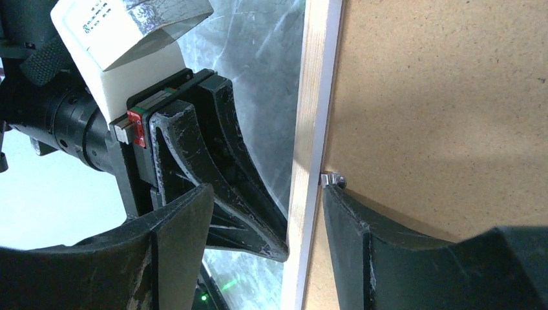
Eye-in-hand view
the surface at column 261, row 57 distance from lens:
19.9 centimetres
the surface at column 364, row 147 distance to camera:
12.6 centimetres
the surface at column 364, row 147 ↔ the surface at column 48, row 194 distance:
59.9 centimetres
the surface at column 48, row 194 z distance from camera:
50.5 centimetres
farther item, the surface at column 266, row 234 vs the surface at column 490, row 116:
The surface at column 266, row 234
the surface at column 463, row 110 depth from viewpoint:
9.2 centimetres
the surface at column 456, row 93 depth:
9.2 centimetres
